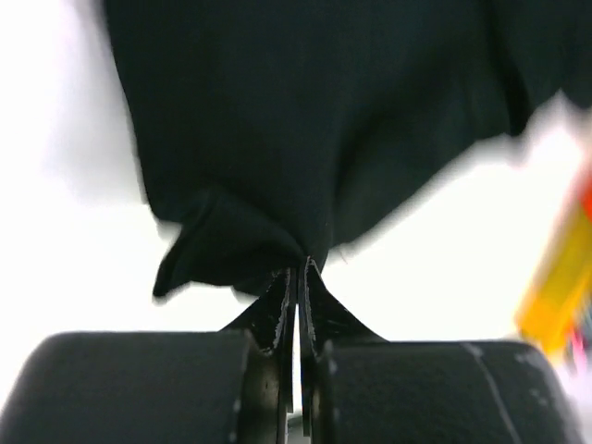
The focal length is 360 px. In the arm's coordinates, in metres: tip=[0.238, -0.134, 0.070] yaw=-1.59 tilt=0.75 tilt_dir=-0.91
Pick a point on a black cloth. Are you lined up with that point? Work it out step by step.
Black cloth: pixel (290, 119)
Spot straight below the gripper: (228, 217)
Offset right in the image ≈ 0.041 m
Offset up in the image ≈ 0.048 m
Image right, in the arm's axes = (cos(yaw), sin(yaw)) = (cos(-1.59), sin(-1.59)) = (-0.019, -1.000)
Image up, in the arm's axes = (-sin(yaw), cos(yaw)) = (1.000, -0.019)
Move = offset right × image right + offset up × image up = 0.041 × (-0.019, -1.000) + 0.048 × (1.000, -0.019) = (0.047, -0.042) m
Goal = tip + move = (0.238, -0.134) + (0.047, -0.042) = (0.285, -0.176) m
Length of the move = √(0.047² + (-0.042)²) = 0.063 m
Lined up (within 0.02 m)? 0.063 ≥ 0.02, so no
